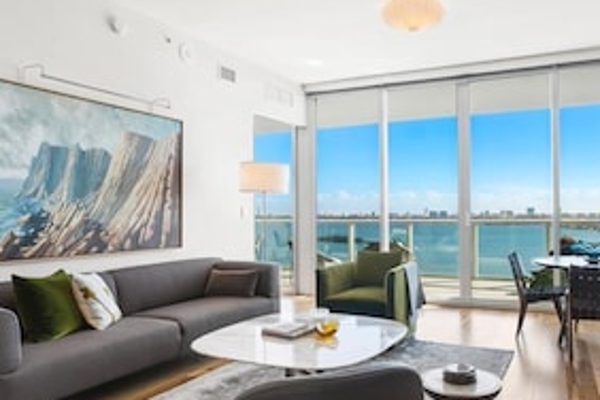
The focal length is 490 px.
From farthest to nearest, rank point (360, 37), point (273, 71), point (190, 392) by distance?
point (273, 71) > point (360, 37) > point (190, 392)

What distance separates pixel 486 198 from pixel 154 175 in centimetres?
361

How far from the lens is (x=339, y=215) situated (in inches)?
260

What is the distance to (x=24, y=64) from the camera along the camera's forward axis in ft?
12.7

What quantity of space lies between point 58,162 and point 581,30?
4623mm

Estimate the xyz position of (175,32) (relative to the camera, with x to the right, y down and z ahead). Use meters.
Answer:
(-1.06, -1.53, 4.96)

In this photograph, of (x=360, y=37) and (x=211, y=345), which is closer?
(x=211, y=345)

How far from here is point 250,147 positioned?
230 inches

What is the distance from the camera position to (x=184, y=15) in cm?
464

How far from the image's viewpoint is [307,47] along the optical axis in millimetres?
5296

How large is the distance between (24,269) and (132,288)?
70 cm

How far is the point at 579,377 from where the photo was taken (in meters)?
3.06

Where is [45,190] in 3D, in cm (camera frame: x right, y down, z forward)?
(-171, -5, 390)

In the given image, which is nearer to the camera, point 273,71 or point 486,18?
point 486,18

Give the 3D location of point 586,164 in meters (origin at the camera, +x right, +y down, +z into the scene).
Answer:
(3.23, -0.39, 5.02)

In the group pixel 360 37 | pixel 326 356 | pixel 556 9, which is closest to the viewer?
pixel 326 356

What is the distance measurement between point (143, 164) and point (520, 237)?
13.4ft

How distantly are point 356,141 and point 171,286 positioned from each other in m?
3.17

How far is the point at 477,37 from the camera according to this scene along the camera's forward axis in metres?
4.68

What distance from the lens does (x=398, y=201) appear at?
6.23m

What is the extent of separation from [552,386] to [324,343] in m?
1.61

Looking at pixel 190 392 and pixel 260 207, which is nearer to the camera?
pixel 190 392

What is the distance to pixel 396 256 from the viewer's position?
4.46 meters
